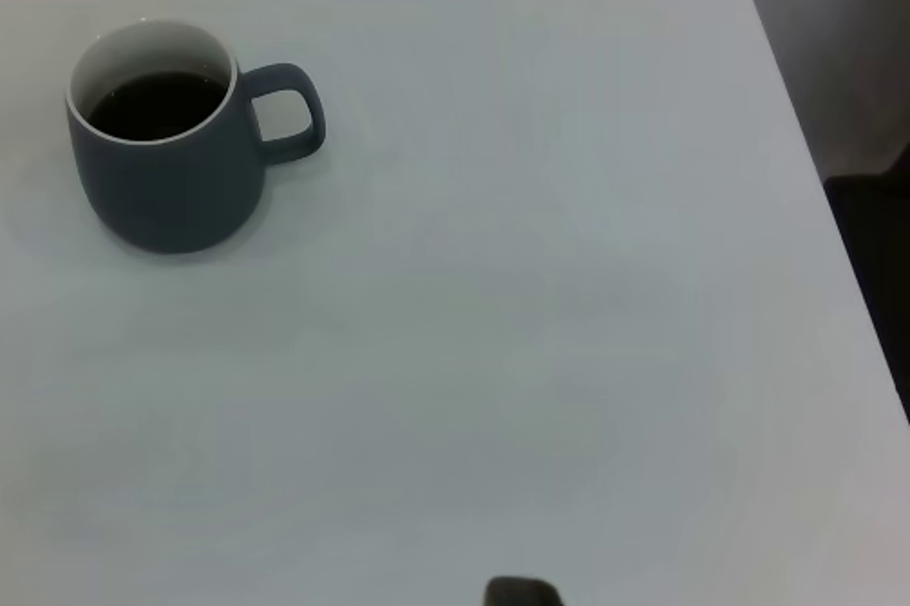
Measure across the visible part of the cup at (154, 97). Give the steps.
True size ≈ 10.9 cm
Edge pixels: (97, 40), (258, 201)
Size in pixels = √((258 − 97)² + (201 − 40)²) = 228 px
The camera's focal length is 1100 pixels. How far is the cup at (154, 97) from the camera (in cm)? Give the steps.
Distance from the camera = focal length × true size ÷ size in pixels = 1100 × 10.9 ÷ 228 = 52.6 cm
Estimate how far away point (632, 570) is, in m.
0.474
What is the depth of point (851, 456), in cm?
49.9
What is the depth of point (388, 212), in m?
0.561
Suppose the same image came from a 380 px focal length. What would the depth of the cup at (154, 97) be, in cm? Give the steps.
Distance from the camera = focal length × true size ÷ size in pixels = 380 × 10.9 ÷ 228 = 18.2 cm
